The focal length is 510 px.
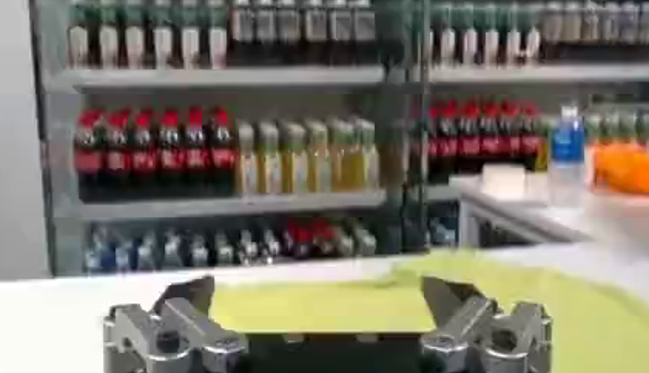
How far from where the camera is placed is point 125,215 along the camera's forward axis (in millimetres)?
1353

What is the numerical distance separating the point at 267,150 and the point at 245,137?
7.1cm

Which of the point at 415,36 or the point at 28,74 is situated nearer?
the point at 415,36

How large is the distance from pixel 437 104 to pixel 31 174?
1482mm

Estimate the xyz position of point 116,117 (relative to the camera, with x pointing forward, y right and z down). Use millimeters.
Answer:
(1389, -589, -194)

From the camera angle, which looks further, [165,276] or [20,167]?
[20,167]

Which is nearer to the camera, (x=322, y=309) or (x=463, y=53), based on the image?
(x=322, y=309)

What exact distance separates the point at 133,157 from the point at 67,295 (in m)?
0.771

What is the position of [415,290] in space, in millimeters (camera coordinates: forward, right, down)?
(661, 113, 131)

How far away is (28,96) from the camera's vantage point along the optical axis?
1766mm

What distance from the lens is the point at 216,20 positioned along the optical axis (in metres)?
1.383

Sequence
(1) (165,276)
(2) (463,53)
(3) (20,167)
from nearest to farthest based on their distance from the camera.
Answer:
(1) (165,276) → (2) (463,53) → (3) (20,167)

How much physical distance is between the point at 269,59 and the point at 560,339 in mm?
1134

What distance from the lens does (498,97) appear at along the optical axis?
1.885 m

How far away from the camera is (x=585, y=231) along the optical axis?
93.2 cm

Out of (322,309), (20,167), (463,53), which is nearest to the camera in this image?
(322,309)

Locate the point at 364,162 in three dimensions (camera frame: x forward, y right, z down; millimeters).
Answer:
(1517, 115, -73)

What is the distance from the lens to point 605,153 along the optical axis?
4.200 ft

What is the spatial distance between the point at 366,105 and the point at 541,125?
57.3 cm

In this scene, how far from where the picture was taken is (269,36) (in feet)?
4.664

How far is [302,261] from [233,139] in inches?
15.94

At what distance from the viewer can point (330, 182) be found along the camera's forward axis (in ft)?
4.929

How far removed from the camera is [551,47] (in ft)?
5.498
